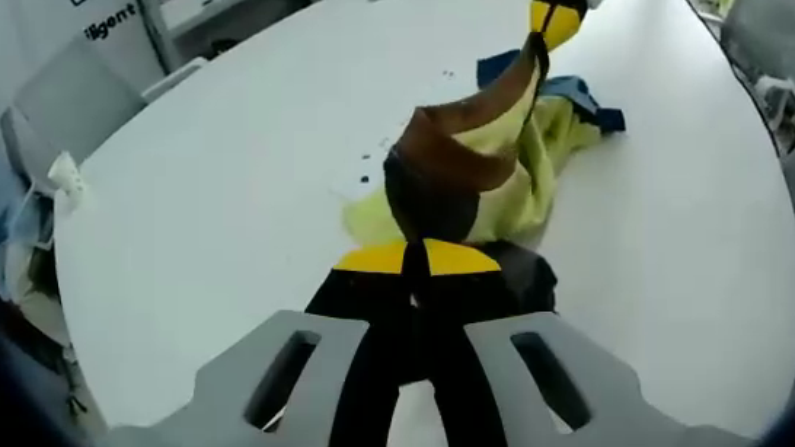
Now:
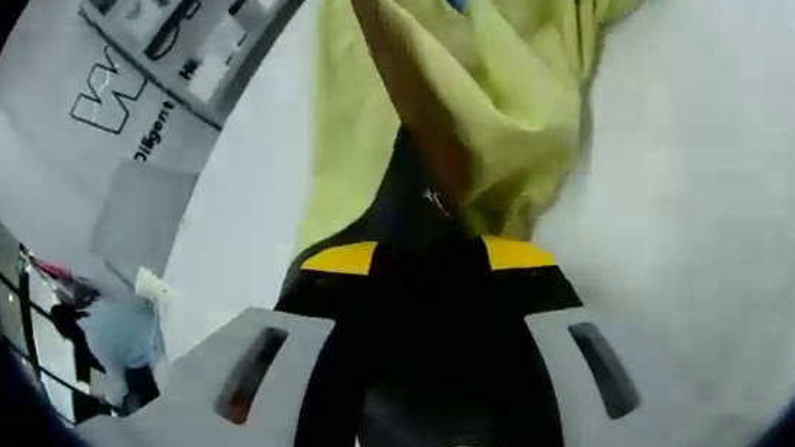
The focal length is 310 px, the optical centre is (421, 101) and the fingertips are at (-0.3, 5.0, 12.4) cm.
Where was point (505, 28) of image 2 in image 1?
[535, 131]
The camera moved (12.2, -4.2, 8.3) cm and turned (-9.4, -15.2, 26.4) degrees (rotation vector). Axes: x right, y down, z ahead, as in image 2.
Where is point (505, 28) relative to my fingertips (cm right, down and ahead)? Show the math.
Same point in image 1: (535, 131)
Lens distortion: small
With the camera's turn undone = (535, 131) rotated by (9.4, 15.2, -26.4) degrees = (630, -1)
Disparity in x = 630 - 505 = 125 px
Pixels from centre = 630 - 421 = 209 px
Depth = (focal length * move right - pixels from centre * move ahead) / disparity = (310 * 12.2 - 209 * 8.3) / 125 = (3782 - 1734.7) / 125 = 2047.3 / 125 = 16.4 cm
Right of the camera ≈ 4.7 cm
Down from the camera ≈ -4.1 cm
Offset = (right, down, depth) - fingertips = (4.7, -4.1, 16.4) - (-0.3, 5.0, 12.4) = (5.0, -9.1, 4.0) cm
Between the fingers? no
